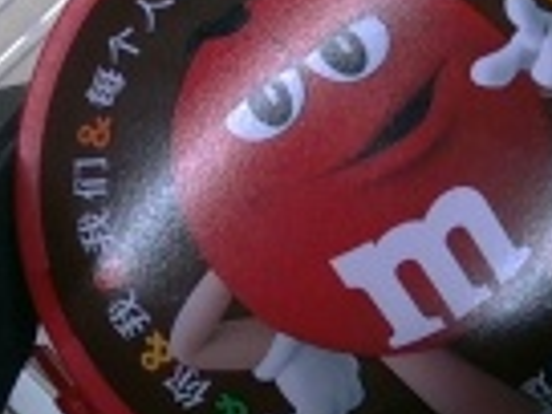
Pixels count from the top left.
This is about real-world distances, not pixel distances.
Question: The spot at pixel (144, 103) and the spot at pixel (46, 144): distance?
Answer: 0.010 meters

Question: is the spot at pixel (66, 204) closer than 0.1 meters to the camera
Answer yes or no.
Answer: Yes

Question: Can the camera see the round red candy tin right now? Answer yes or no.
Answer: Yes

